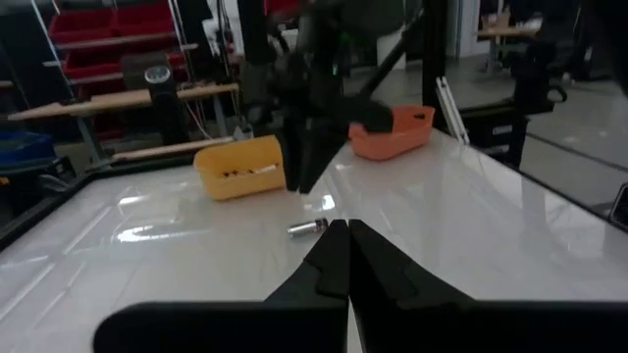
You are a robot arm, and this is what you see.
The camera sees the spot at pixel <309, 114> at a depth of 0.32 m.
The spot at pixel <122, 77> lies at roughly 3.25 m from the camera.
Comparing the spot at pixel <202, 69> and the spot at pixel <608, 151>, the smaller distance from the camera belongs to the spot at pixel <608, 151>.
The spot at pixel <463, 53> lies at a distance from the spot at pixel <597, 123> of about 2.61 m.
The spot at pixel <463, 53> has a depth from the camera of 5.04 m.
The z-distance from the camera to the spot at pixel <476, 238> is 0.33 m.
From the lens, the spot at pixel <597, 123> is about 2.91 m away.
